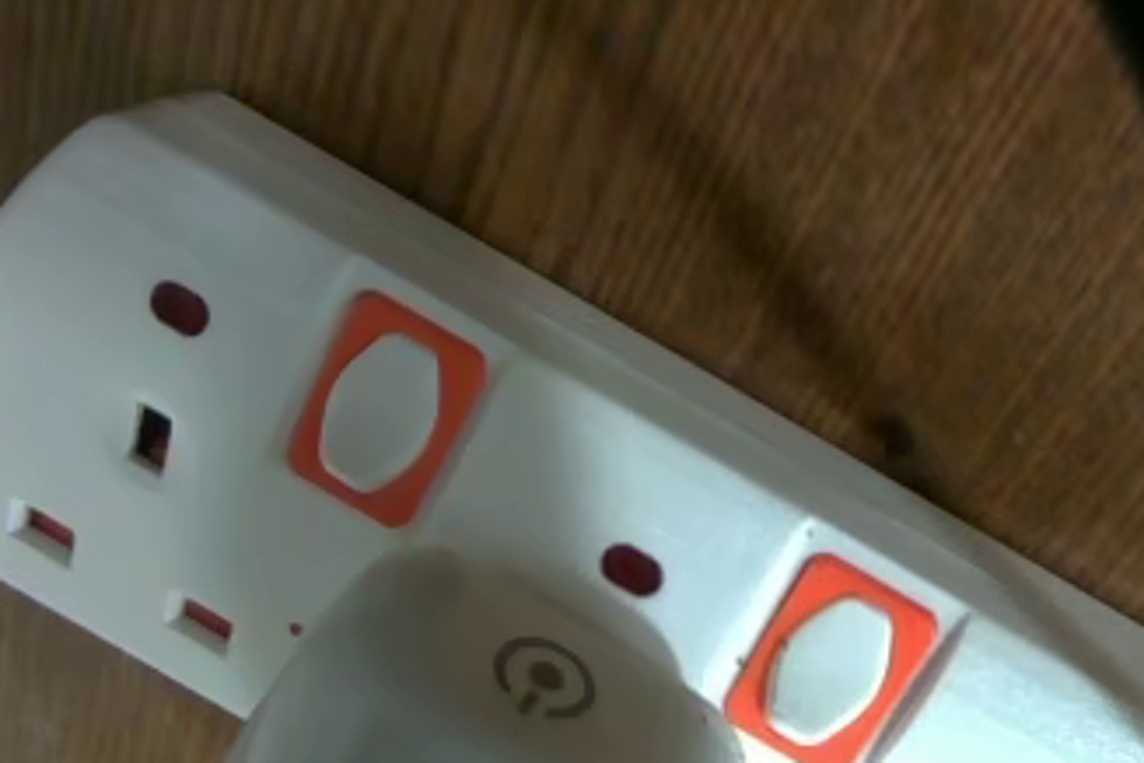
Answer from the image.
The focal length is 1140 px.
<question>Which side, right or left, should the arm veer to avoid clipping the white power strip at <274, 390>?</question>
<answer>right</answer>
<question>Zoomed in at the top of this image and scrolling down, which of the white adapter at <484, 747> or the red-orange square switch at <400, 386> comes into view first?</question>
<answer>the red-orange square switch</answer>
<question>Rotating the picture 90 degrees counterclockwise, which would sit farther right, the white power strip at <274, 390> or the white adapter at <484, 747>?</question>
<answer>the white adapter</answer>
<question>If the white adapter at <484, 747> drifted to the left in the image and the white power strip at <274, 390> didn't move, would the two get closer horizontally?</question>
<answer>yes</answer>
